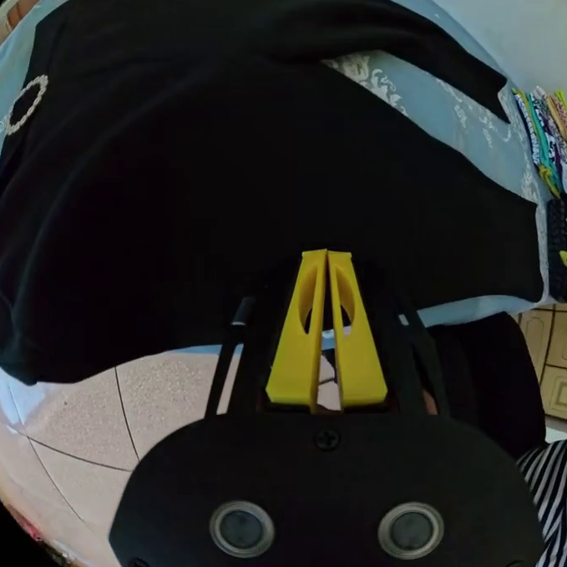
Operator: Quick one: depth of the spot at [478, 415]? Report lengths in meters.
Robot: Roughly 0.299 m.
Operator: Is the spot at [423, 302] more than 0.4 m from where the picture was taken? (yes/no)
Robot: No.
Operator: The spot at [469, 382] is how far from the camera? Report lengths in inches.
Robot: Roughly 11.7 in.
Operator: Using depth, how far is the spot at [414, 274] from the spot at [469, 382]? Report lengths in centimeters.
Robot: Roughly 22.8 cm.
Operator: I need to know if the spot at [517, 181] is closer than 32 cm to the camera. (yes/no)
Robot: No.
